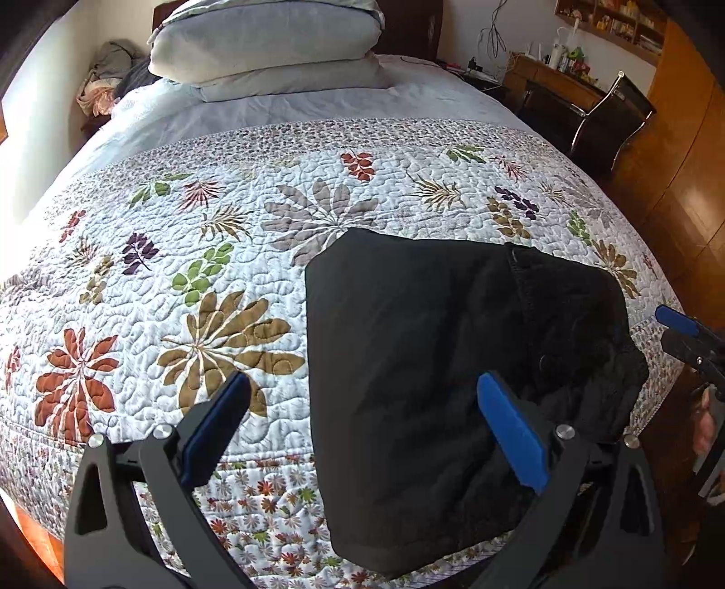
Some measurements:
Tell me if point (506, 155) is farther away than point (490, 319). Write 1 for yes and 0 for no.
Answer: 1
Which would the camera see as farther away: point (253, 113) or point (130, 335)?
Answer: Point (253, 113).
how far point (253, 113) from point (525, 271)
Give it in millimetres.
Answer: 740 millimeters.
How far does the camera sit from point (301, 133)? Give it in millimetres.
Answer: 518 millimeters.
